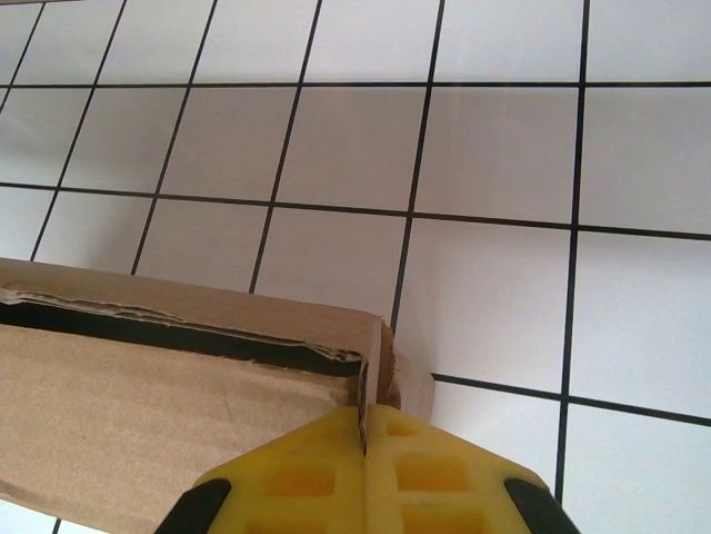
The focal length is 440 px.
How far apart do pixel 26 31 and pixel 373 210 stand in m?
0.415

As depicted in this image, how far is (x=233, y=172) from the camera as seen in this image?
329 millimetres

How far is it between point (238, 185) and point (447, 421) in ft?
0.714

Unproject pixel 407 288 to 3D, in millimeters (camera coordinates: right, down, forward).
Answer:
(33, 11, 276)

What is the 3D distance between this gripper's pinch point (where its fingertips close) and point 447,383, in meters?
0.173

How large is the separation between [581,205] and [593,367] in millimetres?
97

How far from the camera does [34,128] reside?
0.393 metres

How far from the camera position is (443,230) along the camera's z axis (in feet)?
0.919

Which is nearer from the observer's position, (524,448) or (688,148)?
(524,448)

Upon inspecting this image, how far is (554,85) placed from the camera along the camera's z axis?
0.290 metres

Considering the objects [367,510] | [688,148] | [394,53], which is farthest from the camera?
[394,53]

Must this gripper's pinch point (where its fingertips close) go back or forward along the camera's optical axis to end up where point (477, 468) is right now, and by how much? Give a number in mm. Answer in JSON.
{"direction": "back", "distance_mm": 28}

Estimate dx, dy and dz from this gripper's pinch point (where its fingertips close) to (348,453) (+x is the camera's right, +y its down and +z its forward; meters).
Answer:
(-0.003, -0.005, -0.022)

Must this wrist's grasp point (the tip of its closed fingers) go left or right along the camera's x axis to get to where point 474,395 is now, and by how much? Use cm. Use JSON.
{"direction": "right", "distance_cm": 6.6}

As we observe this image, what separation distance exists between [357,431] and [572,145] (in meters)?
0.264

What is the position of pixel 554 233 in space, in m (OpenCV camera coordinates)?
(0.121, -0.023, 0.264)

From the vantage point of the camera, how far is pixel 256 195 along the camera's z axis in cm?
32.0

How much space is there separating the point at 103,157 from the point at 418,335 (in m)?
0.299

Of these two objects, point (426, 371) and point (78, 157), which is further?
point (78, 157)

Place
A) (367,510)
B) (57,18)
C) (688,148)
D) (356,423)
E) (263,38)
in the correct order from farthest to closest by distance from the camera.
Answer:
(57,18) → (263,38) → (688,148) → (356,423) → (367,510)

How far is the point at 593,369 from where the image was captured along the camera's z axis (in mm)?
240

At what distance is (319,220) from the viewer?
30.2 centimetres

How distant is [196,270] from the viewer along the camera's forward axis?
0.314m

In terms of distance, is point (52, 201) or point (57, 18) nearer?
point (52, 201)

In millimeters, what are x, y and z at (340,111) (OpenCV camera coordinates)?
(-11, -117, 322)

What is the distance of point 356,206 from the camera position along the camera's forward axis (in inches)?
11.77

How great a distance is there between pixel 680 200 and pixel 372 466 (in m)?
0.273
